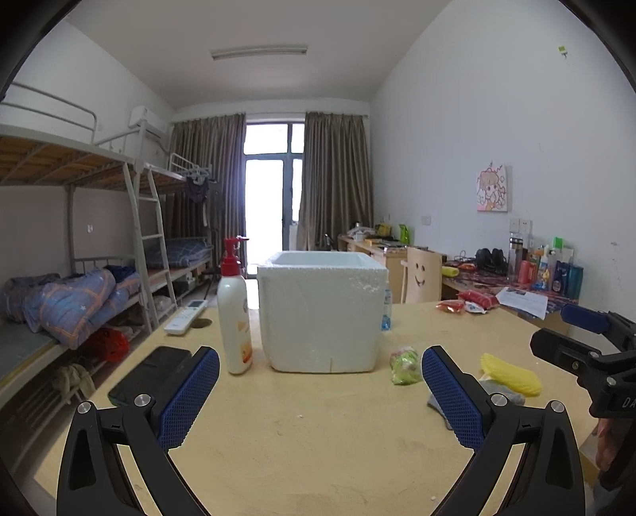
Input: Quick one: depth of the spot at <309, 133> (metres)? Just the number.
Output: 3.38
Input: Please compute the straight-line distance between the spot at <178, 222> and the spot at <309, 133>. In metres, please. Just the number.
Output: 2.51
Input: is the spot at <358, 82> closer than 1 metre to the camera
Write 1 for yes and 0 for no.
Output: 0
Input: Under 7 metres from the camera, the spot at <355, 197>? Write 1 for yes and 0 for no.
Output: 1
Input: What's the 3D distance the spot at <358, 82> to the spot at <318, 229> (metres)? Just the number.
Output: 2.44
Input: Is the spot at <336, 206> less than 8 metres from the camera? Write 1 for yes and 0 for no.
Output: 1
